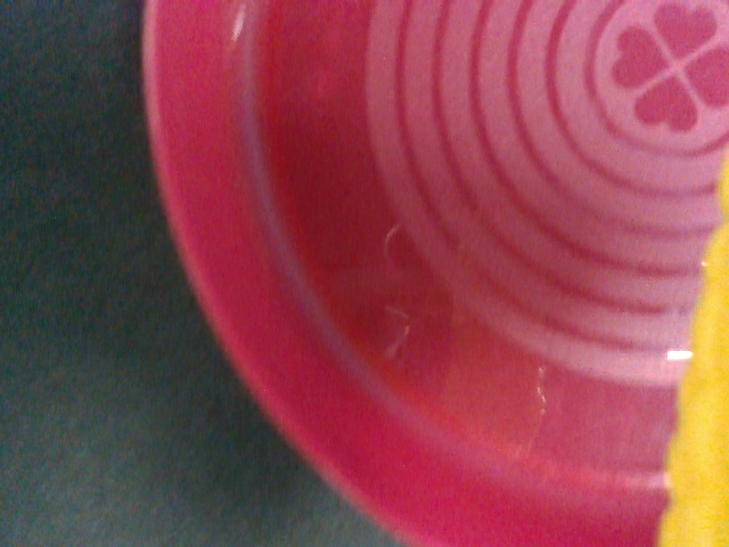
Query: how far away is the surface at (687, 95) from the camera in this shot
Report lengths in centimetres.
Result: ~12.9 cm
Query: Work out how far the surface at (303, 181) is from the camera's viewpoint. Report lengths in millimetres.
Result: ~132 mm
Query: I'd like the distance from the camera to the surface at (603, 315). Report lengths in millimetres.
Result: ~130 mm
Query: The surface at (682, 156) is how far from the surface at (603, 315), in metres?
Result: ~0.033 m
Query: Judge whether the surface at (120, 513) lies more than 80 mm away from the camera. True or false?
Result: true
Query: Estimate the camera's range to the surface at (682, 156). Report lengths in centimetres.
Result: ~12.9 cm
